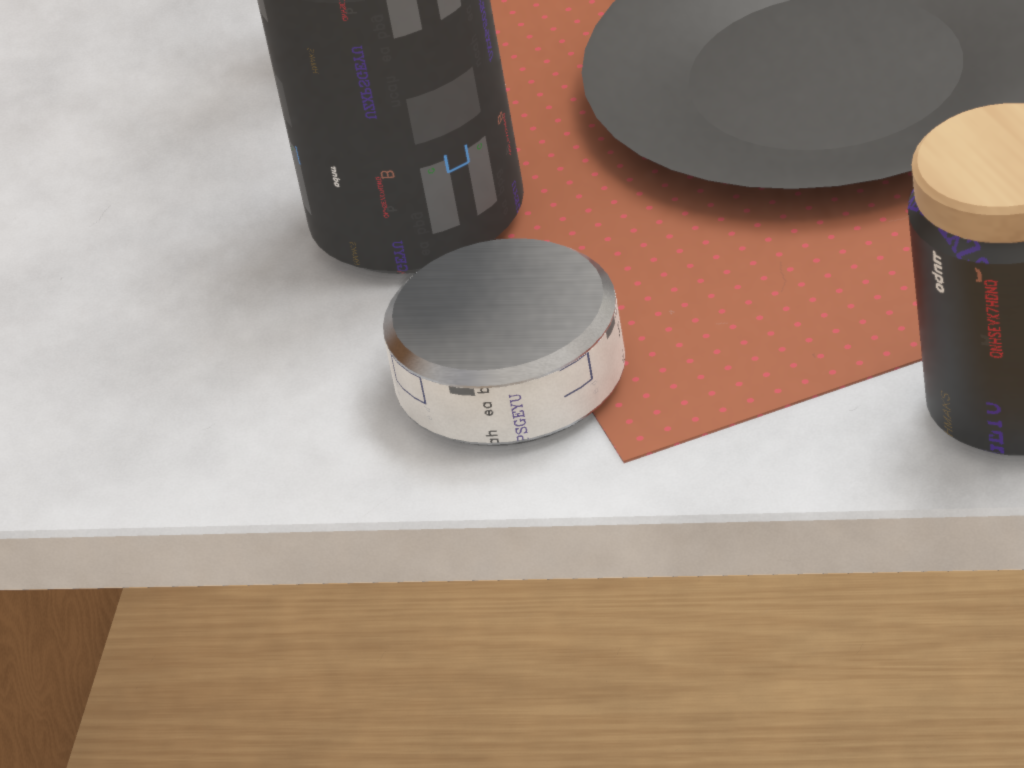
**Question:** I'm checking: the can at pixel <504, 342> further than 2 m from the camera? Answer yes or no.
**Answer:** no

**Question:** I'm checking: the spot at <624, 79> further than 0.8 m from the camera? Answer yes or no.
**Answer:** yes

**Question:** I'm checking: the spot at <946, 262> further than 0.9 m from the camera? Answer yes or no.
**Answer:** yes

